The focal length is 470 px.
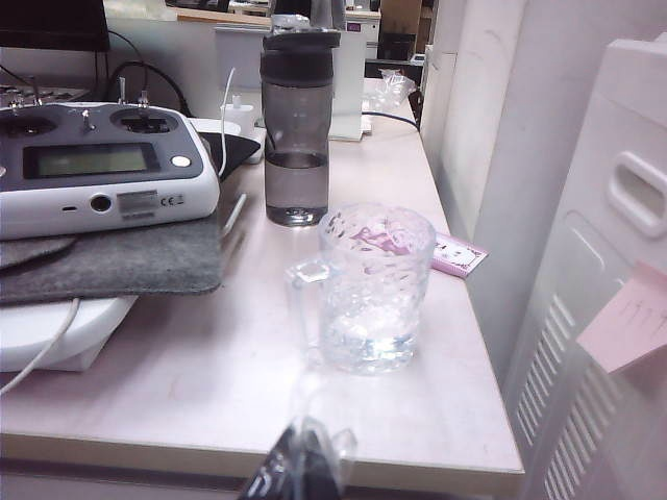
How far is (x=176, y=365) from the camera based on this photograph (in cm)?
32.8

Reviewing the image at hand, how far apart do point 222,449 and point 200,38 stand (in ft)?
2.10

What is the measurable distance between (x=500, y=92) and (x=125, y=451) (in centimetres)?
44.7

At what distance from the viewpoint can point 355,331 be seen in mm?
319

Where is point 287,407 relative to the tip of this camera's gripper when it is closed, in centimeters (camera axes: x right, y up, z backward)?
(-2.6, -6.1, -20.6)

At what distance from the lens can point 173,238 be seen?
0.34 m

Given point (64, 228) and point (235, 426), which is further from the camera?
point (64, 228)

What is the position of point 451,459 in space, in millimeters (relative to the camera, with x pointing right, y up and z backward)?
(63, -120, -275)

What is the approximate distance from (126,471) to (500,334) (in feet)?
1.48

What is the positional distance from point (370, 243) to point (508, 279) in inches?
11.59

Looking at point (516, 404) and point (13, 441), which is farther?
point (516, 404)

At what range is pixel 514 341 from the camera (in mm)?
596

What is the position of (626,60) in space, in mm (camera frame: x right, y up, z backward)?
(222, 149, -370)

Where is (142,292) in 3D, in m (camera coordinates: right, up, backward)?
(-0.126, -0.026, -0.299)

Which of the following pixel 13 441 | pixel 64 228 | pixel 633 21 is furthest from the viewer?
pixel 633 21

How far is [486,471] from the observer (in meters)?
0.27

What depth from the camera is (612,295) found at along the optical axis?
38.0cm

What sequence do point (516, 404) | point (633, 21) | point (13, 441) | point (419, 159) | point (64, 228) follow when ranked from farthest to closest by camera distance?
1. point (419, 159)
2. point (516, 404)
3. point (633, 21)
4. point (64, 228)
5. point (13, 441)

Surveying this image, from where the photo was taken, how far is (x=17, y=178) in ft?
1.02

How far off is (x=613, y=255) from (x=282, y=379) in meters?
0.28

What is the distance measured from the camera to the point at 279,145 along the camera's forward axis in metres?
0.48

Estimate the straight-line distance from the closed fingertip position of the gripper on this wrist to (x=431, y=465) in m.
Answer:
0.21

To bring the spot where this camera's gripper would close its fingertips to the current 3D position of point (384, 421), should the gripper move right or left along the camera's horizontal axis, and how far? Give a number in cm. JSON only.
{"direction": "right", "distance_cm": 3.5}

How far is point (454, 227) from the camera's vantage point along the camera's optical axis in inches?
25.19

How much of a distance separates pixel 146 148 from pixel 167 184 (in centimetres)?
4.8

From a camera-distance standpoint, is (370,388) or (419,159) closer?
(370,388)

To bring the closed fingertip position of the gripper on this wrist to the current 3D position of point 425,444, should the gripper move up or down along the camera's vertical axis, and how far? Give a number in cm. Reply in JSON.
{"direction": "down", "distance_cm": 7.7}
